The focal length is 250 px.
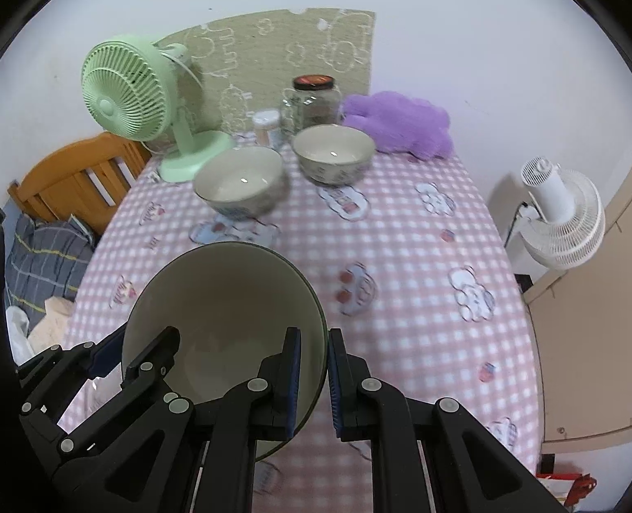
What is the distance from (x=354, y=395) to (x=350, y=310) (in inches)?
8.22

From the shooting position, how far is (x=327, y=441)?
0.20 m

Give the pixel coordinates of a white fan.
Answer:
[560, 213]

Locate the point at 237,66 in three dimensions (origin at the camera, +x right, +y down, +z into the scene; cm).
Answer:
(-15.5, -39.1, 39.0)

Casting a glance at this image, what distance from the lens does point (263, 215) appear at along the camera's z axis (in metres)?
0.36

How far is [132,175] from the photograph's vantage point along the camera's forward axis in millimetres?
554

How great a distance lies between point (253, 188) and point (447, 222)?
0.990 ft

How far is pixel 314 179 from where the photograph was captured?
1.217 ft

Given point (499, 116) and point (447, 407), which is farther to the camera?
point (499, 116)

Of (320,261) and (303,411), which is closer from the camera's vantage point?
(303,411)

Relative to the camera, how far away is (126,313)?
0.896 feet

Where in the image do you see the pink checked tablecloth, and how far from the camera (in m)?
(396, 246), 0.328 m

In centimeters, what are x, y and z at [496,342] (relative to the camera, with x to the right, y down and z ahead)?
(22.8, 10.4, 24.5)

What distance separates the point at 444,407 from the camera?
0.203 feet

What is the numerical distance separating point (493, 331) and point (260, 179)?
1.265 feet

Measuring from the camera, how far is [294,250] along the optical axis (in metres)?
0.33

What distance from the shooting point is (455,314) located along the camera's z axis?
0.886ft

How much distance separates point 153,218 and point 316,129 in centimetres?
31.8
